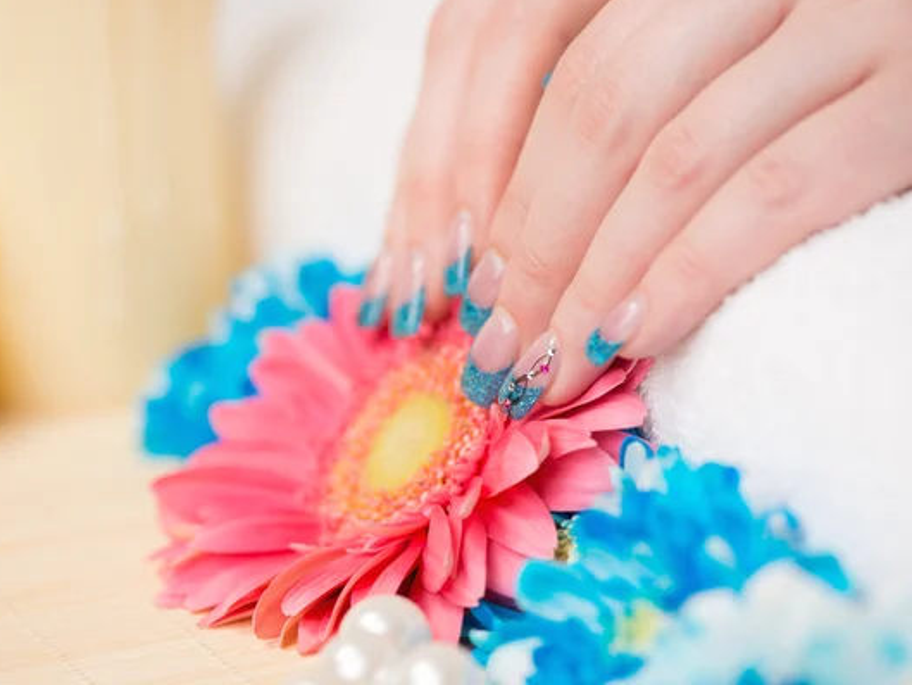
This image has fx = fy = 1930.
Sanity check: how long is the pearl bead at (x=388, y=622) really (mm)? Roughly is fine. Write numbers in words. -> thirteen millimetres
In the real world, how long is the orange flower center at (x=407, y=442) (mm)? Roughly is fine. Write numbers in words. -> forty-two millimetres
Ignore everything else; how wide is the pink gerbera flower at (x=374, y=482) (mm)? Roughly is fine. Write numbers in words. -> eighty-eight millimetres
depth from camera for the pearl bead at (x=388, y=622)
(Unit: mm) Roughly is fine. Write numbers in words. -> two hundred ninety-three millimetres
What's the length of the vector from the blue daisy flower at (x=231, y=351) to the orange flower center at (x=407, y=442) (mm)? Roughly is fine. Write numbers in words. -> ninety-six millimetres
